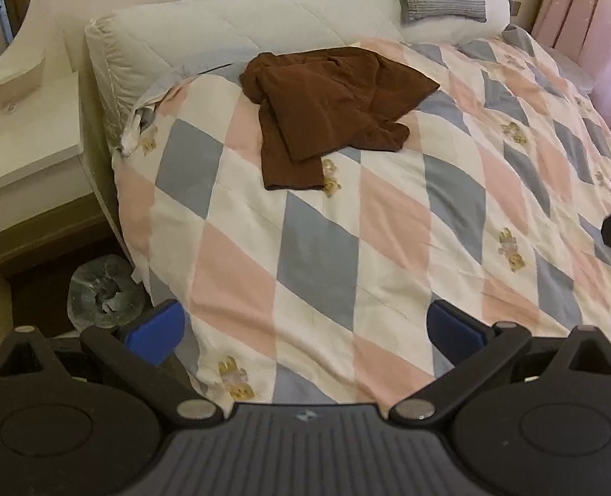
Input: In terms of distance to the camera, which is greater: point 397,12 or point 238,87?
Output: point 397,12
Input: what depth is point 207,185 at
Round it.
Output: around 0.58 metres
Input: How far away does point 430,203 sit from the point where this was shot? Round it.
Output: around 0.61 metres
Input: Which is further off, point 566,54 or point 314,315?
Output: point 566,54
Input: Depth reading at point 209,188? Round it.
Output: around 0.57 metres
